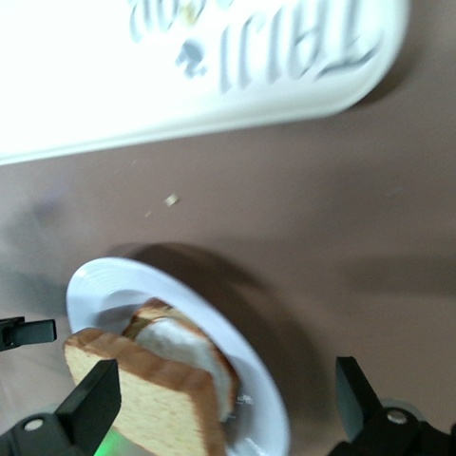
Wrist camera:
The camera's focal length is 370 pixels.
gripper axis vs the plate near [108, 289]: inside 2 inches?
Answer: no
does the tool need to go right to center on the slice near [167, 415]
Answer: no
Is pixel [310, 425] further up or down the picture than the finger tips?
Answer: down
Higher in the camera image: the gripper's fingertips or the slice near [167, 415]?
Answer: the gripper's fingertips
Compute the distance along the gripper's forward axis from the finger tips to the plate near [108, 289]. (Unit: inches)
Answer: around 4.7 inches
